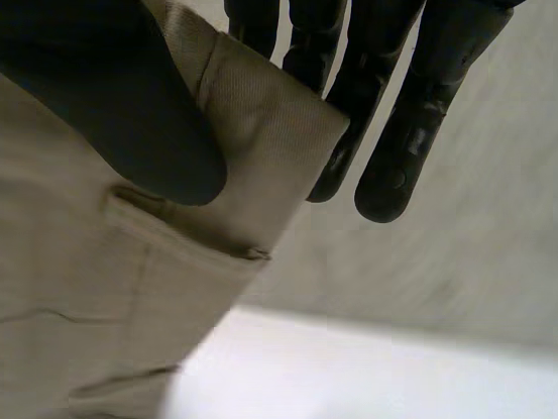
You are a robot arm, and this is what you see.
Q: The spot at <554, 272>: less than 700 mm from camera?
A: yes
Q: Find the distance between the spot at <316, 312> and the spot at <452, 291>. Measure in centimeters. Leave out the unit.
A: 19.9
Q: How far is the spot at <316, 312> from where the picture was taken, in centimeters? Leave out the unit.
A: 62.6
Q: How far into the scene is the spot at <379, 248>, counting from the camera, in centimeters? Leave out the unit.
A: 59.0
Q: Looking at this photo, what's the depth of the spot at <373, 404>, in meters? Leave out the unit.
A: 0.360
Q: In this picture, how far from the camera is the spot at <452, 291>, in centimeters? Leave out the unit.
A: 56.1
